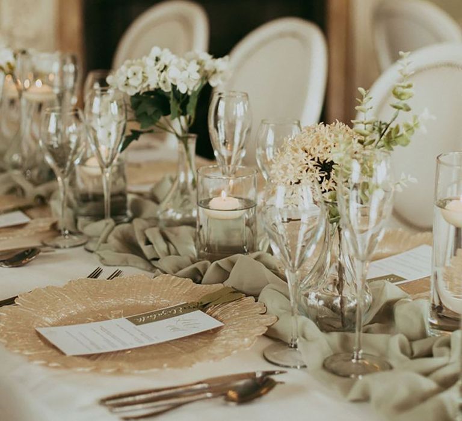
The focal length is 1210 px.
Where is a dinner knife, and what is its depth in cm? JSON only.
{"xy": [184, 388], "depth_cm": 114.4}
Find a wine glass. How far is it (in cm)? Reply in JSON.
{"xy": [361, 242], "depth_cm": 117.6}
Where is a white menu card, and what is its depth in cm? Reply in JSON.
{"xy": [127, 331], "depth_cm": 127.8}
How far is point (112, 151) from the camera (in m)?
1.678
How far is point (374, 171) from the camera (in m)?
1.161
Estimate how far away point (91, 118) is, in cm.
167.1
